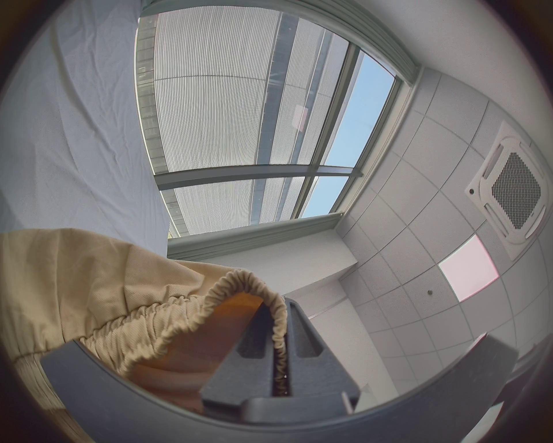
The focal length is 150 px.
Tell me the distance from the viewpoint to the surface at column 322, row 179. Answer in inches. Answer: Depth: 77.7 inches.
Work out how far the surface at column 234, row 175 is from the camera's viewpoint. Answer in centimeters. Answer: It's about 131.4 centimeters away.
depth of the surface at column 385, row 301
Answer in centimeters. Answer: Depth: 202.5 centimeters.
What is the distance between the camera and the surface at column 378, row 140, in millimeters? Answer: About 1708 millimeters.
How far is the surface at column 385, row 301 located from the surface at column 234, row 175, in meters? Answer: roughly 2.987 meters
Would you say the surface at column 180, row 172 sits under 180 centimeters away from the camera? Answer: Yep.
